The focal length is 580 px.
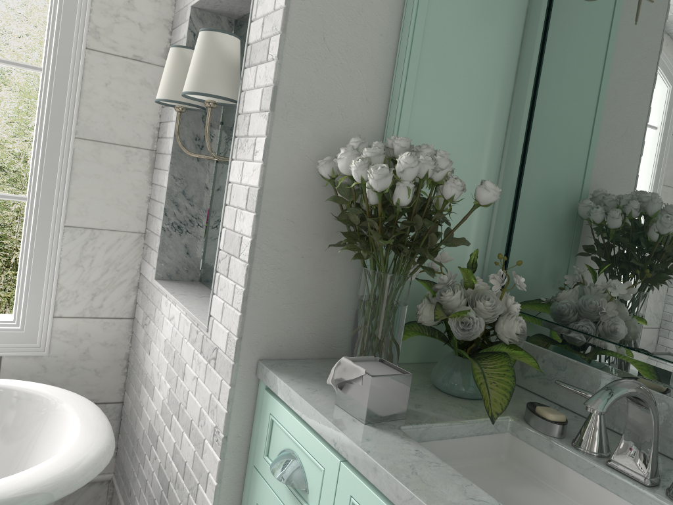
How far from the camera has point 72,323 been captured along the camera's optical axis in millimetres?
2474

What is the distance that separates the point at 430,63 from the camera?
167 cm

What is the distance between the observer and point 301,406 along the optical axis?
135 cm

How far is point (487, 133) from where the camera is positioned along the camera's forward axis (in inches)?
71.2

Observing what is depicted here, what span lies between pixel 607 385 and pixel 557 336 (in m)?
0.48

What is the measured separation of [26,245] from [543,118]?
2002mm

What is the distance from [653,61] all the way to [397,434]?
43.6 inches

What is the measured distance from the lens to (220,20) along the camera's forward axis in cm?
234

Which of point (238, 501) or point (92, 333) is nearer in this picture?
point (238, 501)

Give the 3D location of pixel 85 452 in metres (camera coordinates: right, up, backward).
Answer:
(-0.74, -0.66, -1.71)

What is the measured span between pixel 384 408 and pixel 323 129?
747mm

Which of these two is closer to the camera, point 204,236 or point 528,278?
point 528,278

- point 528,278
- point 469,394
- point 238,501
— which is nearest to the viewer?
point 469,394

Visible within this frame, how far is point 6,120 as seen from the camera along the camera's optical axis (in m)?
6.64

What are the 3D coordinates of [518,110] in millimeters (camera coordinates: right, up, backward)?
(565, 366, -1810)

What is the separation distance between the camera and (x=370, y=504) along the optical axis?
1096 mm

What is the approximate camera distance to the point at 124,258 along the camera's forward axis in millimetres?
2544

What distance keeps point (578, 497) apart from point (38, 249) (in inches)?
83.5

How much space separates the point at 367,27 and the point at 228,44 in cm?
44

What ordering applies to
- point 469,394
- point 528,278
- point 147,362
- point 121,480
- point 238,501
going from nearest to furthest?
point 469,394, point 238,501, point 528,278, point 147,362, point 121,480

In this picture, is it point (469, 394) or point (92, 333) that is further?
point (92, 333)

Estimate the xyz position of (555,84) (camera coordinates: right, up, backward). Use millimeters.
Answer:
(645, 422, -1715)

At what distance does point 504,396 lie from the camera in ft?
4.47
